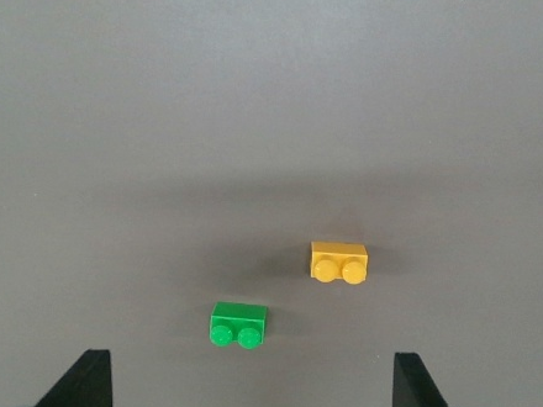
(1) Would the gripper's fingertips need to travel more than 25 cm in a straight line to reach the green brick at (238, 323)? Return JSON.
Solution: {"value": true}
(2) Which way must the yellow block at (335, 259) move to reach the green brick at (238, 323), left or right? Return JSON.
Solution: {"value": "left"}
(3) For the yellow block at (335, 259) to reach the green brick at (238, 323), which vertical direction in the image does it need to move? Return JSON.
Solution: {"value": "down"}
(4) Does pushing the gripper 30 cm ahead make its fingertips overshoot the yellow block at (335, 259)? Return JSON.
Solution: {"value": false}
